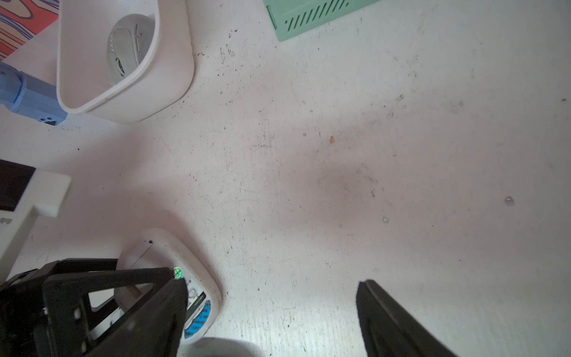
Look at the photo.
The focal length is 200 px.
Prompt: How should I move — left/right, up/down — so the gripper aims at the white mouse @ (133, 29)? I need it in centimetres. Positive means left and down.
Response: (+18.6, -13.4)

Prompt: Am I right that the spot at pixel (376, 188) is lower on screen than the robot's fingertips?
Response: no

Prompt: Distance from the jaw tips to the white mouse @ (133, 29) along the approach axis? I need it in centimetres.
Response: 24.6

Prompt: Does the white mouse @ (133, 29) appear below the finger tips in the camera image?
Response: no

